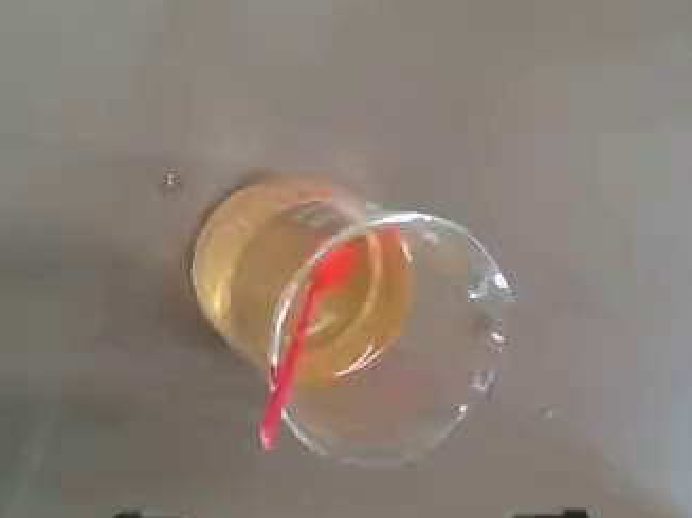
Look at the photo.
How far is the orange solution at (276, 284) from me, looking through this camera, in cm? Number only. 23.4
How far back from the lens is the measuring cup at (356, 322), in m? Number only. 0.298
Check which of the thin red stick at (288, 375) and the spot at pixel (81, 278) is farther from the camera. spot at pixel (81, 278)
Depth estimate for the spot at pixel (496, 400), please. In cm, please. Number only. 38.2
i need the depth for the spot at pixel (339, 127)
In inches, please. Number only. 12.5
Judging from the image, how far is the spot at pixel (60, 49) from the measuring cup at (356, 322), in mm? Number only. 134
